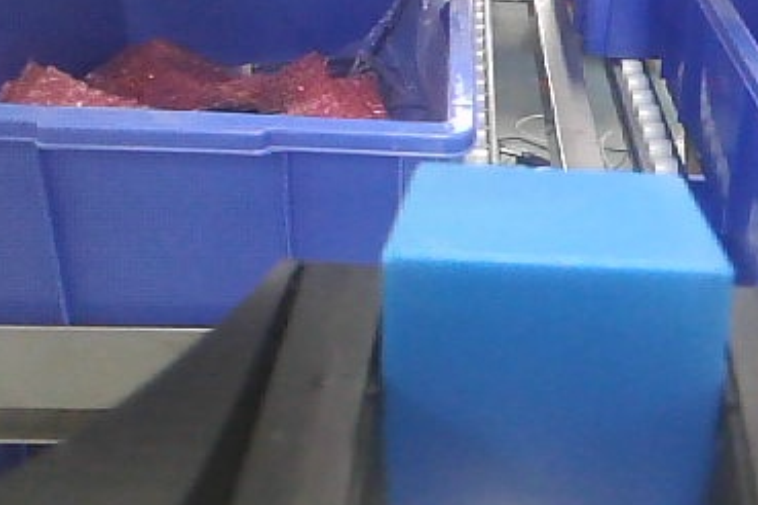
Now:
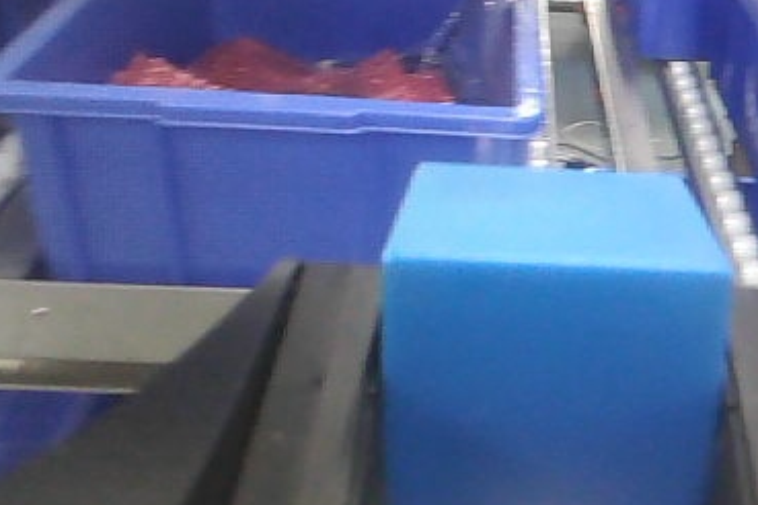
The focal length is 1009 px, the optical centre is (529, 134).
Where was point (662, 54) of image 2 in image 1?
[611, 52]
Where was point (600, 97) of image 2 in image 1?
[547, 94]
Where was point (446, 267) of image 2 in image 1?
moved
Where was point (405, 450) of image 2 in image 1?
moved
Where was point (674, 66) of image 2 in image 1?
[625, 65]
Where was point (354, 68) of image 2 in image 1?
[277, 73]
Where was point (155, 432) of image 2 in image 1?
on the gripper
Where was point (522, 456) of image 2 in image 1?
moved
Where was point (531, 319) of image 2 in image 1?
moved
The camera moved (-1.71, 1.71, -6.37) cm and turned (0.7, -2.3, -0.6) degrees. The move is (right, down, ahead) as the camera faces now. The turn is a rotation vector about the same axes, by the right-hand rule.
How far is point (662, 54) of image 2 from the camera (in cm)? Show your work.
Match in image 1: (611, 52)
Lens distortion: small
Without the rotation = (611, 52) rotated by (-0.7, 2.3, 0.6) degrees = (653, 65)
Shift in y = 65 - 54 = 11 px
Pixels from centre = 65 - 134 = -69 px
Depth = (focal length · move down - pixels from centre · move ahead) / shift = (1009 · 1.71 - (-69) · (-6.37)) / 11 = (1725.39 - 439.53) / 11 = 1285.86 / 11 = 116.9 cm
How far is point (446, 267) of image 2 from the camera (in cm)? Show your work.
Match in image 1: it moved, so can't triangulate
Depth ≈ 9.3 cm
